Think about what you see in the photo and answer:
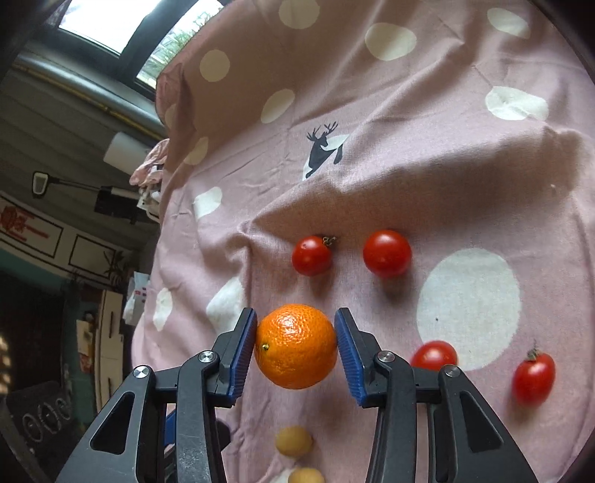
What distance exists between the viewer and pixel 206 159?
369mm

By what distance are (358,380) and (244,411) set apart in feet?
0.379

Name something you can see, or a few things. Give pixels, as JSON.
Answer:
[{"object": "desk lamp", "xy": [40, 182]}]

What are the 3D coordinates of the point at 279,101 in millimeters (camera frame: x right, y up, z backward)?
(-27, 231, -288)

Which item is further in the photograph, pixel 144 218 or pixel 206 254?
pixel 144 218

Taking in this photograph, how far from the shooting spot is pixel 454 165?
0.100m

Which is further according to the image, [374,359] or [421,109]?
[421,109]

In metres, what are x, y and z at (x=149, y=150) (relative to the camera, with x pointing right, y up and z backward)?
(-0.651, 0.464, -0.784)

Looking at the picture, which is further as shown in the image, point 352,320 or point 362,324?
point 362,324

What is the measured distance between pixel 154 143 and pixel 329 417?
115.0cm

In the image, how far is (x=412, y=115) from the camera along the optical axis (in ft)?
0.471

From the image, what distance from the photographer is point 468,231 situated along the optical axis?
0.109 m

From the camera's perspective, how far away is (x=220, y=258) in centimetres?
20.3

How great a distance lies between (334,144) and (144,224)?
6.077 feet

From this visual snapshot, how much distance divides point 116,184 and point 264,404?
129.8cm

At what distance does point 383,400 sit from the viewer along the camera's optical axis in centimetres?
6.3

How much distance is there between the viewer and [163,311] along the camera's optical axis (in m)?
0.295

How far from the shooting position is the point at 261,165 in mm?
260
